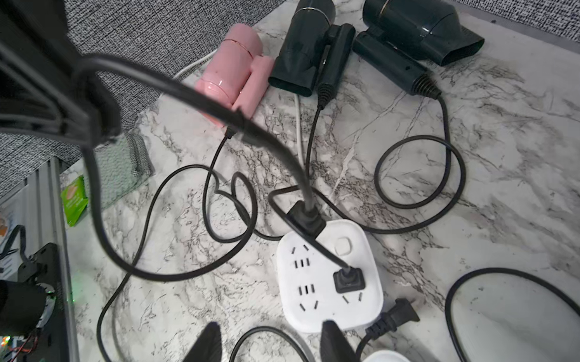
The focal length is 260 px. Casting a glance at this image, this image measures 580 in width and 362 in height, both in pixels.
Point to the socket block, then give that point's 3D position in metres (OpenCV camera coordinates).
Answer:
(327,299), at (0.036, 0.107, 0.252)

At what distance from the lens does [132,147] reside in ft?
1.496

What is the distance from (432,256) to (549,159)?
0.516 feet

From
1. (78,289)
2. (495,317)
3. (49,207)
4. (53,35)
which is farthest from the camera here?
(49,207)

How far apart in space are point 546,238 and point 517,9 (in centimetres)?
32.6

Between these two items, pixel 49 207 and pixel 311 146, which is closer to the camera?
pixel 311 146

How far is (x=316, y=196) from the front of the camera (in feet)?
1.111

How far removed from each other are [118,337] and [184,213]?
0.168 meters

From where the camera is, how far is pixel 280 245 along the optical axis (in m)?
0.288

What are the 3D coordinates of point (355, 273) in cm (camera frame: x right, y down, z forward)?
(6.0, 8.2, 24.7)

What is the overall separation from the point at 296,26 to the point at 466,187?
1.020 ft

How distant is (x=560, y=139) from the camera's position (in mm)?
302

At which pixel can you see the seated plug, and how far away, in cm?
(348, 279), 24.5 cm

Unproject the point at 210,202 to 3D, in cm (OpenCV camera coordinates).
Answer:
(-11.7, 3.0, 37.5)

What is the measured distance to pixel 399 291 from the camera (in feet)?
0.878

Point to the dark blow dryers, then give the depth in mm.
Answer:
(307, 33), 403 mm

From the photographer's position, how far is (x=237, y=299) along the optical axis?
30.1 cm

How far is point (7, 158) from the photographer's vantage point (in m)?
0.488

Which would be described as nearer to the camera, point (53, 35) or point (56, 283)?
point (53, 35)

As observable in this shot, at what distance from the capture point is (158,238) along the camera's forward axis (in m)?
0.368
